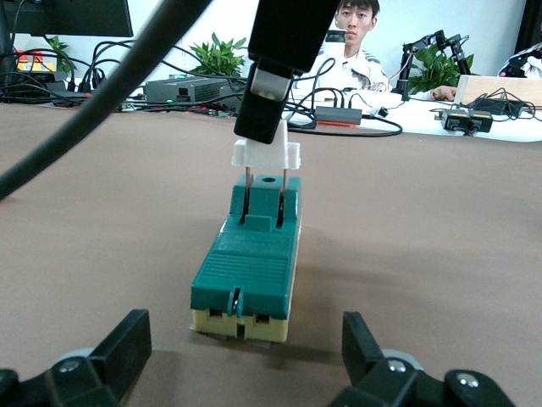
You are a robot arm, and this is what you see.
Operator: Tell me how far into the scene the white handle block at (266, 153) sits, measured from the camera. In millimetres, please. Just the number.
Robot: 186
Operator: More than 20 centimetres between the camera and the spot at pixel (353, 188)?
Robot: yes
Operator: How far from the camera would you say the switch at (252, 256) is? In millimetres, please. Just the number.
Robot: 167
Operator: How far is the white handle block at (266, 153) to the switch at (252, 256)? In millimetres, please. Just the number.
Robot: 59
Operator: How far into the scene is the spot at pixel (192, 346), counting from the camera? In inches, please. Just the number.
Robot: 5.9
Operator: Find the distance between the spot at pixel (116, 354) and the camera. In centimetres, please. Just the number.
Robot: 11.9
